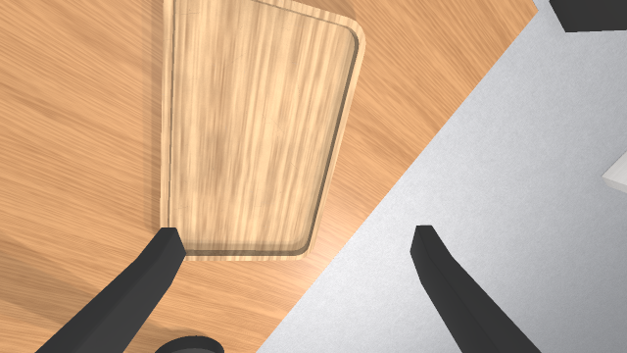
### How far are point (x=10, y=304) and the tray located at (x=252, y=124) from each other? Reply in plain English.
Just about 0.298 m.

### please estimate depth for the tray located at (x=252, y=124)
Reply in plain English.
Its depth is about 0.261 m.

### Quick one: depth of point (x=543, y=194)? Reply in plain English.
Point (x=543, y=194) sits about 1.467 m away.

### What depth would a depth sensor at the camera report for point (x=10, y=304)? Reply in plain English.
Depth: 0.275 m.

### If you stretched a string from point (x=543, y=194) straight to point (x=119, y=1), how long would it be? Reply in plain English.
My estimate is 1.857 m.

### Give me the direct distance from point (x=152, y=85) to point (x=556, y=25). Reply in plain English.
Somewhere around 1.450 m.

### Which object has the greater depth, point (x=119, y=1) or point (x=454, y=52)? Reply in plain English.
Point (x=454, y=52) is the more distant one.

